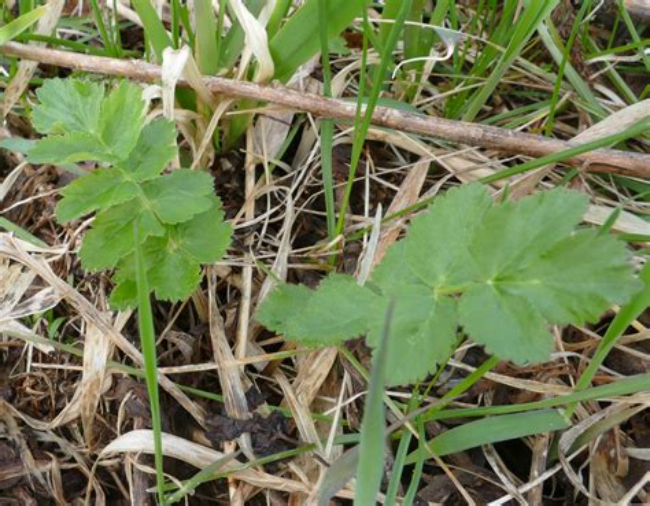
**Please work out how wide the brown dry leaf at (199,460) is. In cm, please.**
It measures about 0.6 cm.

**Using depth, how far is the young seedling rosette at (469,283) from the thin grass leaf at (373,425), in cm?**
That's roughly 4.7 cm.

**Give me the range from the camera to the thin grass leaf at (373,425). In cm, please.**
Estimated at 25.4 cm.

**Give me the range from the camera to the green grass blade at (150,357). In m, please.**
0.286 m from the camera.

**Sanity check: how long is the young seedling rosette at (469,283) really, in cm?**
Maybe 8.6 cm.

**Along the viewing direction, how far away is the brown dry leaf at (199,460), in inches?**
13.0 in from the camera.

